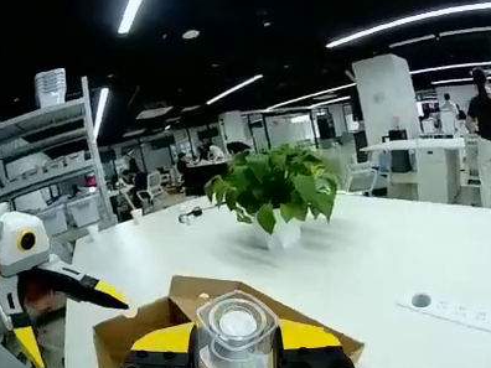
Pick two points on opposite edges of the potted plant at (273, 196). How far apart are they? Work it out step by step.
True span ≈ 28.0 cm
Endpoints: (245, 222), (318, 156)
Span in pixels = √((318 − 245)² + (222 − 156)²) = 98 px
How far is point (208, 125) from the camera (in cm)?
585.9
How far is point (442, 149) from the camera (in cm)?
214.0
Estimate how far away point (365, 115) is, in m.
4.875
